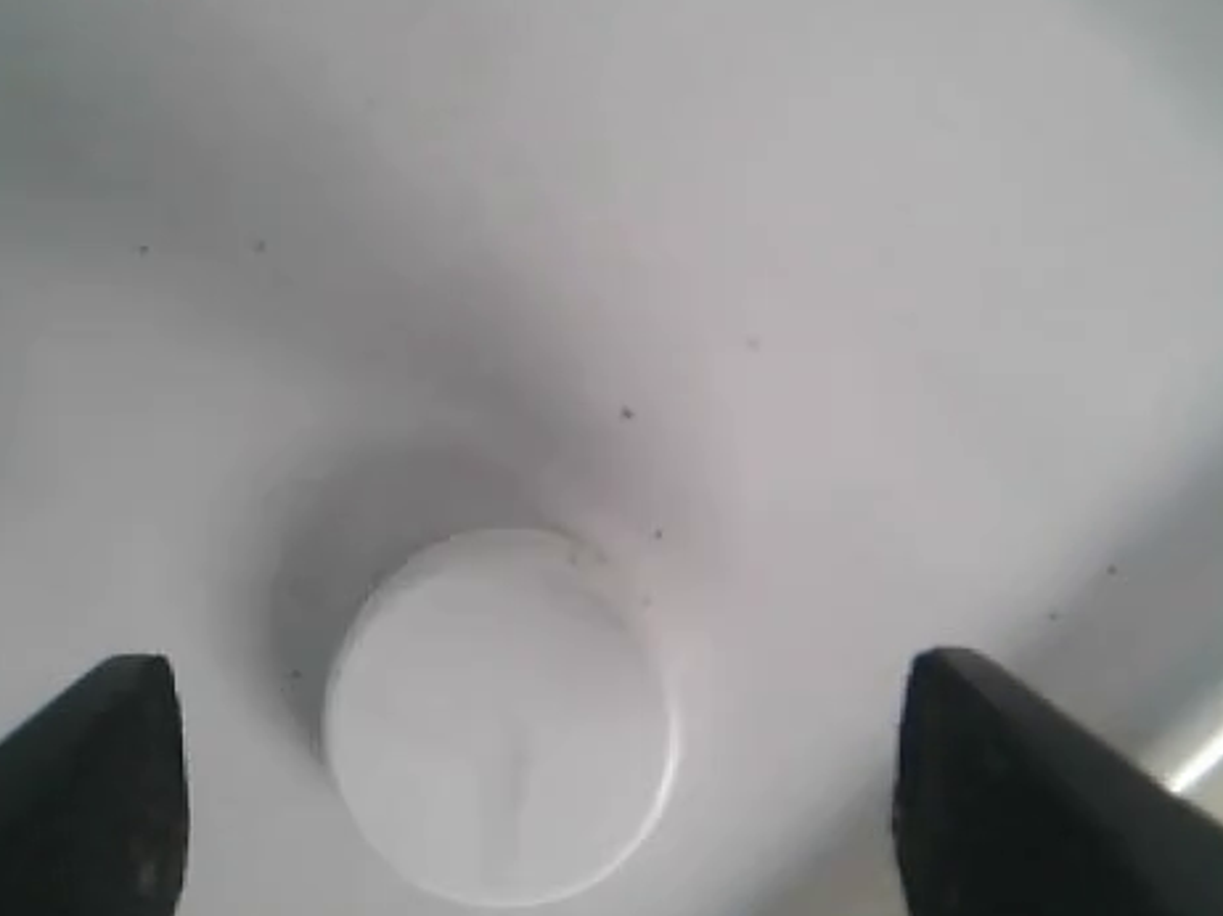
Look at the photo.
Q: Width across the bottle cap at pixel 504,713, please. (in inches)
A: Around 1.6 inches, I'd say.
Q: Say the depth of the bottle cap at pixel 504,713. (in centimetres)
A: Its depth is about 15.5 centimetres.
